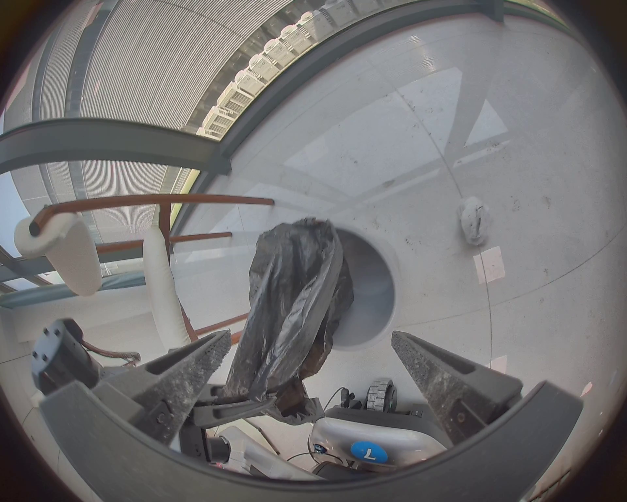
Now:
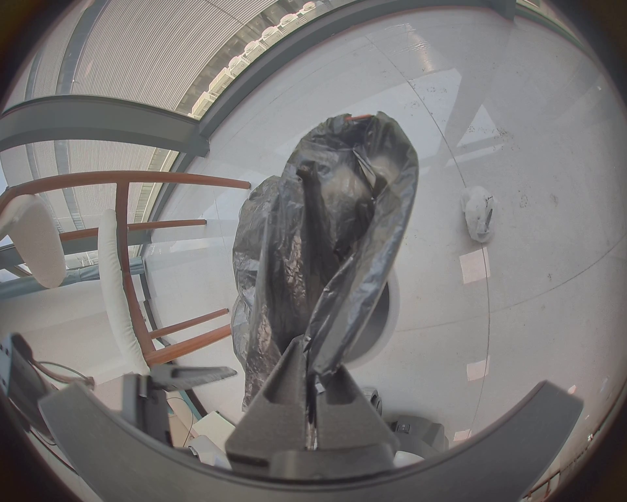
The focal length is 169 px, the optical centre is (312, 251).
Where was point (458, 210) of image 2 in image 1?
[455, 218]
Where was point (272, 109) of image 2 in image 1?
[289, 132]
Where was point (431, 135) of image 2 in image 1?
[430, 153]
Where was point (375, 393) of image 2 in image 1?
[390, 383]
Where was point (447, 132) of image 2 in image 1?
[444, 149]
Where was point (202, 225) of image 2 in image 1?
[228, 236]
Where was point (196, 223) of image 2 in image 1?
[222, 236]
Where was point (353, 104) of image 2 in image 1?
[360, 128]
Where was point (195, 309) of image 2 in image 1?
[219, 314]
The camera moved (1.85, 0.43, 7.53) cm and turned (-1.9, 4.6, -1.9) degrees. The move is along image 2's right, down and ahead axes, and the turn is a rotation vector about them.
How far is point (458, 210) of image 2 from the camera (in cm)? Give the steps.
Same point in image 1: (455, 218)
Lens distortion: too large to triangulate
Estimated depth ≈ 28.2 cm
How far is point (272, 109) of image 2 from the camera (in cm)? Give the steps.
Same point in image 1: (289, 132)
Lens distortion: too large to triangulate
Estimated depth ≈ 46.2 cm
